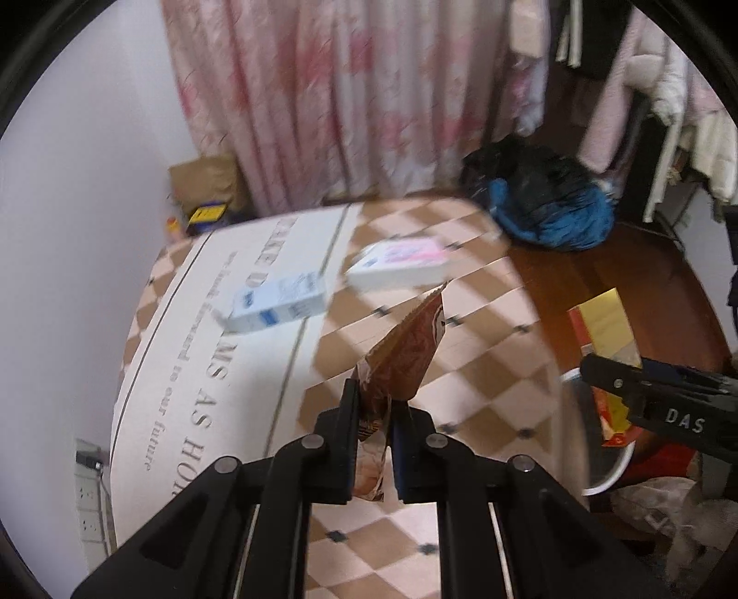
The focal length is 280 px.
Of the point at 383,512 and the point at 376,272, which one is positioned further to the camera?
the point at 376,272

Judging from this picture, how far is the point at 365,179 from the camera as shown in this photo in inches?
43.27

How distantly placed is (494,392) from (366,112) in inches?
40.40

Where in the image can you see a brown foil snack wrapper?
(406, 355)

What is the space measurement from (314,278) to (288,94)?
693 millimetres

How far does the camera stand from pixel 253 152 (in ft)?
2.24

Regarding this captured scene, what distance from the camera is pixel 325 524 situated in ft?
0.66

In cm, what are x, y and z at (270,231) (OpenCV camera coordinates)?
(-15.3, -12.4, 40.3)

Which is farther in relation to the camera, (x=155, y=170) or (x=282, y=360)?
(x=155, y=170)

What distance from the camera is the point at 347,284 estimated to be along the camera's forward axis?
0.34 meters

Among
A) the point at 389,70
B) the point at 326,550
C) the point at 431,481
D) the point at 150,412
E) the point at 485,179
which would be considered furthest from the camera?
the point at 485,179

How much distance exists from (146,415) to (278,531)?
347 millimetres

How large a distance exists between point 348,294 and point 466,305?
0.455ft

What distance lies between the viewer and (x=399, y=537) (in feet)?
0.63

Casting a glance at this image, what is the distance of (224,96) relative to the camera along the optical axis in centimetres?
50.7

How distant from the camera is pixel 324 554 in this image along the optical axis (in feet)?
0.60

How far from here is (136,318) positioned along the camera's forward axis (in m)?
0.33

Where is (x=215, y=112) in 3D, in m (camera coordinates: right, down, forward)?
(-0.552, -0.712, 0.704)
